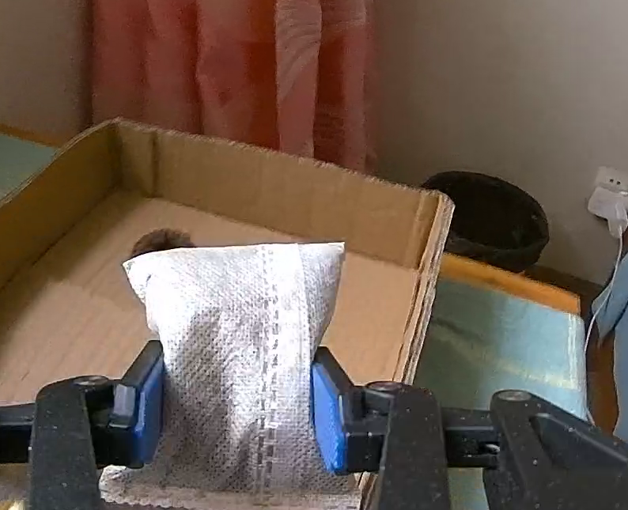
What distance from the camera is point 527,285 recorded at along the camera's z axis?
1.424 feet

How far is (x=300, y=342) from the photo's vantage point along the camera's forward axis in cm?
13.0

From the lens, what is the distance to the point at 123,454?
0.303 feet

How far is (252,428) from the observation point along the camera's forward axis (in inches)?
4.92

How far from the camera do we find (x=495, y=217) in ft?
3.689

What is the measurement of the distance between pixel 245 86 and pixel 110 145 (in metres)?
0.339

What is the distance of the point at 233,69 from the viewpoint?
70.3cm

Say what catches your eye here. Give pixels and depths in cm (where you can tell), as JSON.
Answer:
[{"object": "grey fabric sachet", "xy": [239, 352], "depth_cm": 12.8}, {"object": "scrunchie", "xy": [157, 239]}, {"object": "black bin", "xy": [493, 225], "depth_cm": 112.6}, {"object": "box", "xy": [425, 278], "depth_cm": 31.7}]

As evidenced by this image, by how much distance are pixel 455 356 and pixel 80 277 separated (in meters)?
0.249

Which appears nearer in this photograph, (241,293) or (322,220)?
(241,293)

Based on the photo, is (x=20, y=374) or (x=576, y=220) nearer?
(x=20, y=374)

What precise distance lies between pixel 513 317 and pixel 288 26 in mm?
456

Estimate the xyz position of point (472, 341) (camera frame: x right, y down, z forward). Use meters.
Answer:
(0.107, 0.058, 0.383)

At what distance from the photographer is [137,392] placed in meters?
0.102

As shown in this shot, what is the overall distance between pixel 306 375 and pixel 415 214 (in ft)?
0.909

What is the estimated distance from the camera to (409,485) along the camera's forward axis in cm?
6.9

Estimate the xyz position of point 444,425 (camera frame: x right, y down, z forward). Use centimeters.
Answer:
(2.2, 2.8, 9.2)

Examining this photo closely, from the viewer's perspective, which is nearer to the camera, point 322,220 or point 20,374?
point 20,374
